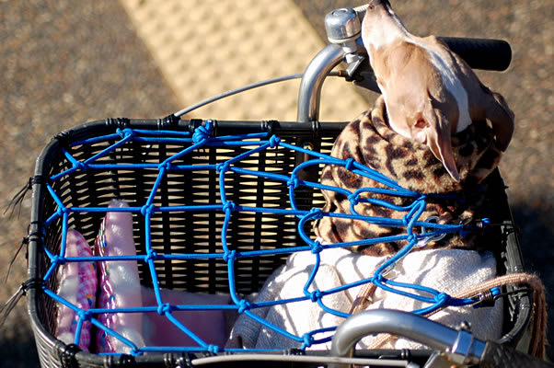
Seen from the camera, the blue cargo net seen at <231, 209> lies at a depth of 77.4cm.
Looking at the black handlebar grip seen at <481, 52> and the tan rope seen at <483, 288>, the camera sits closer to the tan rope.
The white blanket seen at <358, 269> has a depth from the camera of 79.3cm.
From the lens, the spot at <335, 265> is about 81.0cm away.
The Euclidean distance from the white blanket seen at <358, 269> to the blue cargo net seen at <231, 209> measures 12.0cm.
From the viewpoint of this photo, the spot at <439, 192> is 76.8cm away.
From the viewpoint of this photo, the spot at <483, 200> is 78.2cm away.
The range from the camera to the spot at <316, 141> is 85.6cm.
